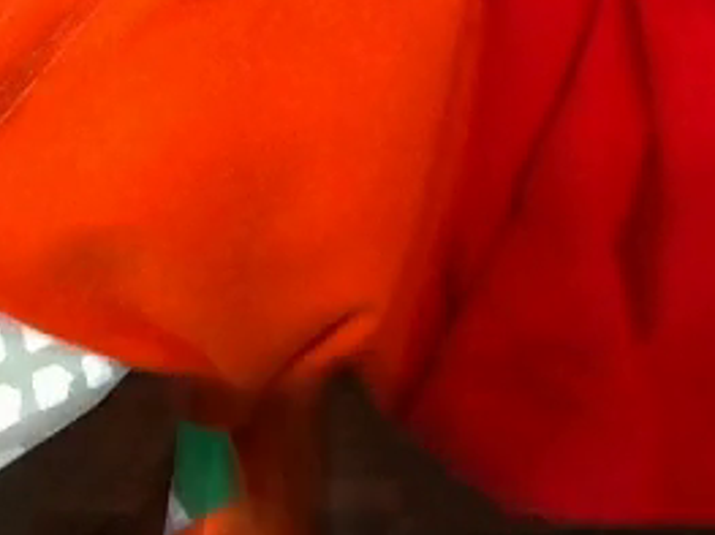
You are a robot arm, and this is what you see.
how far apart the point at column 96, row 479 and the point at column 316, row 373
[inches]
I get 1.5 inches.

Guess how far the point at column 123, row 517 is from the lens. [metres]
0.082 metres, roughly.

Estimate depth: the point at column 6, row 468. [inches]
It's roughly 3.7 inches from the lens.

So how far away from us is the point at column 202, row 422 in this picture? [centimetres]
It's roughly 13.3 centimetres from the lens.

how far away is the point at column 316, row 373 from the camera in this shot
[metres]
Looks like 0.124 metres.

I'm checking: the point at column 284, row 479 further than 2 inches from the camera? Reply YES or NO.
YES

